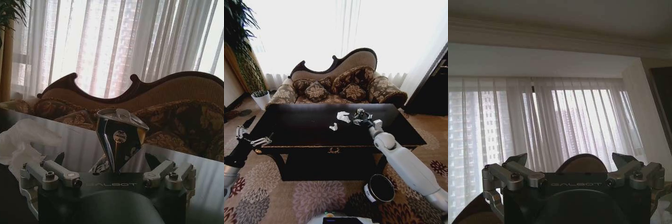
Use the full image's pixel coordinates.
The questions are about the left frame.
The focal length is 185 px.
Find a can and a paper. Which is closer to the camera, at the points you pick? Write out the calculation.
Can: pixel (117, 139), depth ≈ 16.5 cm
Paper: pixel (25, 141), depth ≈ 23.6 cm
Comparison: 16.5 < 23.6
Answer: can
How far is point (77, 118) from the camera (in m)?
1.365
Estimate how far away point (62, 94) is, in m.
1.703
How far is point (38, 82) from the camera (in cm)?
243.1
